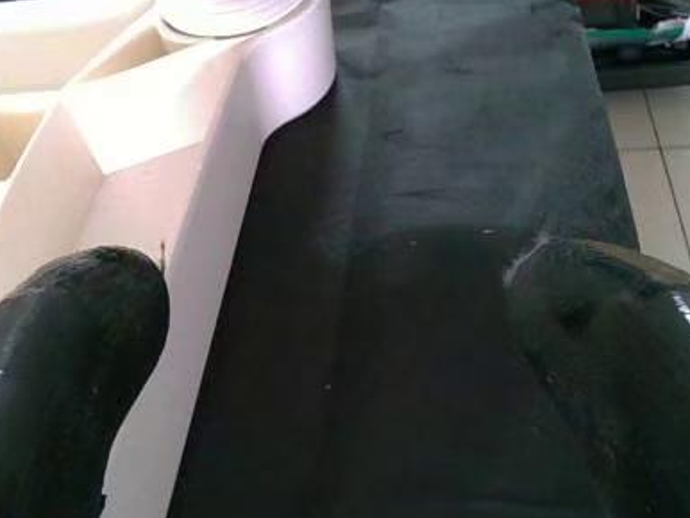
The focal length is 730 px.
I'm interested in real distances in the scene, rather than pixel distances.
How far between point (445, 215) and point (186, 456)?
0.098 meters

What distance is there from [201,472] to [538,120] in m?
0.148

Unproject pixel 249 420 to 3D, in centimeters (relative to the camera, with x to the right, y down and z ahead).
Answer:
(-2.3, 3.9, 17.8)

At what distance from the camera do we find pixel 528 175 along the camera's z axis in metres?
0.219

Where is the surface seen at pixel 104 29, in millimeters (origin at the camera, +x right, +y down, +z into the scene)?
(-83, -80, 244)

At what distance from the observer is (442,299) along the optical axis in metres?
0.195

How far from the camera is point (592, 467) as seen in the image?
0.282ft

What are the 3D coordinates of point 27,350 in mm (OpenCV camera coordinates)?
(-30, 9, 67)

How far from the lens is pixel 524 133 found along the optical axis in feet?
0.760

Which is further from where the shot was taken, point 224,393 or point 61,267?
point 224,393

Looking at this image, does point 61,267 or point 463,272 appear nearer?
point 61,267

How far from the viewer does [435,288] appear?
19.7 centimetres

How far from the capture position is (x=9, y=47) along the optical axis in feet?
0.806

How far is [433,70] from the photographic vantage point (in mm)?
260

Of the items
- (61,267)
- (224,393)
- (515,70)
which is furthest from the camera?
(515,70)

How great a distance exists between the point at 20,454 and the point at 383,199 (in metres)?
0.169

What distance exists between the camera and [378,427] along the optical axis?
17.3 cm

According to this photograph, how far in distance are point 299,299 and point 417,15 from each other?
14.2 centimetres

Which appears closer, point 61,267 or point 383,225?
point 61,267

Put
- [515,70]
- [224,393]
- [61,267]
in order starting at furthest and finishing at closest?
[515,70] > [224,393] > [61,267]

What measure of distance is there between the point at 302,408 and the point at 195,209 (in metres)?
0.056

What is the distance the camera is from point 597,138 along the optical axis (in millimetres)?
227
